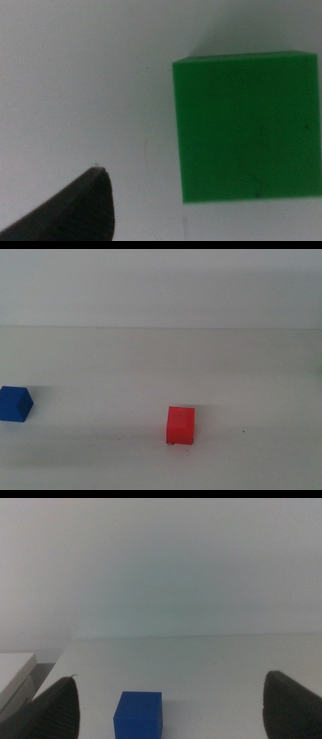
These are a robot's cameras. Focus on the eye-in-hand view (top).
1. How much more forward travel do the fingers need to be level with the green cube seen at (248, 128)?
33 millimetres.
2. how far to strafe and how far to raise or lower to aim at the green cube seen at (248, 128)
4 millimetres right, then 7 millimetres up.
